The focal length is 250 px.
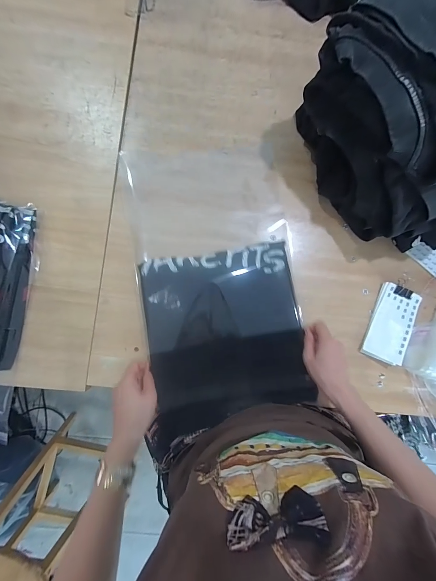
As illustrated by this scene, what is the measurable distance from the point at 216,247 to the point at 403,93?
334mm

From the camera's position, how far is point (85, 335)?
460 mm

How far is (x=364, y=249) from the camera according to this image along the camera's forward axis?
49.2 cm

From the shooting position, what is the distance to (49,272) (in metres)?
0.466

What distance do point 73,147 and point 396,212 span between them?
57.6 cm

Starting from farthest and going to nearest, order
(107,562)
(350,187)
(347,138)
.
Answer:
(350,187) > (347,138) > (107,562)

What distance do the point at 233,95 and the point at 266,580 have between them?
0.677m

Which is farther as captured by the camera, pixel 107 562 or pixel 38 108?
pixel 38 108

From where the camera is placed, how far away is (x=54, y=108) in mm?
484

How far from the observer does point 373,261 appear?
492mm

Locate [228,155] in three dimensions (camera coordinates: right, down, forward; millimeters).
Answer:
(21, -267, 501)

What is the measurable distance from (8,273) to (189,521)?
0.463 meters

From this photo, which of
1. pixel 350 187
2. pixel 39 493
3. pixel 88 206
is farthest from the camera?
pixel 39 493

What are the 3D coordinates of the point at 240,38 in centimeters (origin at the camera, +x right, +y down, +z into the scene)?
(4.6, -51.3, 51.5)

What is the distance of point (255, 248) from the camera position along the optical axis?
0.469 m

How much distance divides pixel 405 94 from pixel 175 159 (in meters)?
0.364

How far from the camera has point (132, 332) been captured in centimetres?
46.5

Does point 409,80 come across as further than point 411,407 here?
No

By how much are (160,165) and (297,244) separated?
30.5cm

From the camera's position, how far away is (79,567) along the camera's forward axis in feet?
0.907

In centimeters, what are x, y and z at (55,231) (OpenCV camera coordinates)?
(-30.3, -11.0, 47.2)

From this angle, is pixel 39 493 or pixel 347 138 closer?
pixel 347 138

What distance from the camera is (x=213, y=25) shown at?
51.3cm
